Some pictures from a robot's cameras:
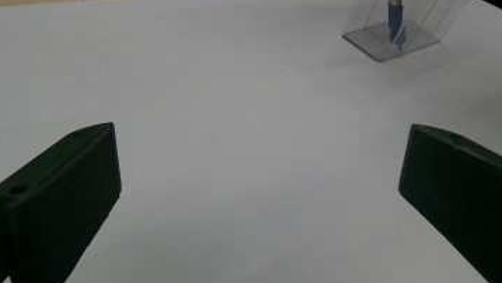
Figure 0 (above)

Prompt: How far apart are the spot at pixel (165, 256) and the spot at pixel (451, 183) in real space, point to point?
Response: ~0.138 meters.

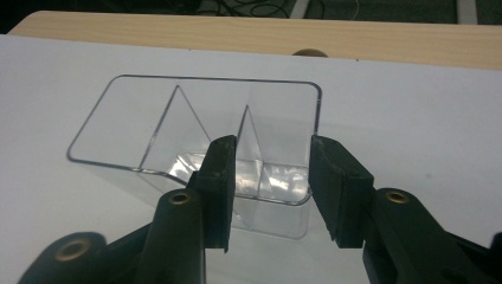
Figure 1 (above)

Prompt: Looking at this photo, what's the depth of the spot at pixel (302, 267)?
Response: ~0.181 meters.

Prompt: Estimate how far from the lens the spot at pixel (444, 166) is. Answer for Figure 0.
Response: ~0.084 meters.

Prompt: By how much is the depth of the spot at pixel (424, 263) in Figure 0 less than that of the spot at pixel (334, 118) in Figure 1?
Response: 0.052 meters.

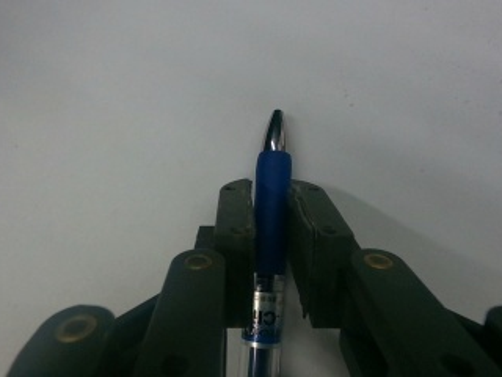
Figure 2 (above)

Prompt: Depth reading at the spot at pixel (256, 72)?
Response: ~0.131 meters.

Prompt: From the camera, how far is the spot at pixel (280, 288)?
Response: ~0.090 meters.

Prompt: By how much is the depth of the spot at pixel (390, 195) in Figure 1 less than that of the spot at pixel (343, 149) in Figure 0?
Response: 0.169 meters.

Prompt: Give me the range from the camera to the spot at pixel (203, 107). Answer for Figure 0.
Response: ~0.244 meters.

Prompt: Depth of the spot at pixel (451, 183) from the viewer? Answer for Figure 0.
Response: ~0.083 meters.

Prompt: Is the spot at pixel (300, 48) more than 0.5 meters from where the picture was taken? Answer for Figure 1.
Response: Nope.

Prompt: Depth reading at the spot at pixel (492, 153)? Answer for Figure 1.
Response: ~0.199 meters.

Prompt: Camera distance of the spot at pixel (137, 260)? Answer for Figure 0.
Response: ~0.160 meters.

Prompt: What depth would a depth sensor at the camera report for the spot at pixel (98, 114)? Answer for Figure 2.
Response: ~0.143 meters.

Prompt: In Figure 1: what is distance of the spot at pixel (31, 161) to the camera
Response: ~0.274 meters.

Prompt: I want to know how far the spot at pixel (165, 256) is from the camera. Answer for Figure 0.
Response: ~0.164 meters.

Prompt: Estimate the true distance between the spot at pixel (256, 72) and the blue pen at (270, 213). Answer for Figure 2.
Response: ~0.063 meters.

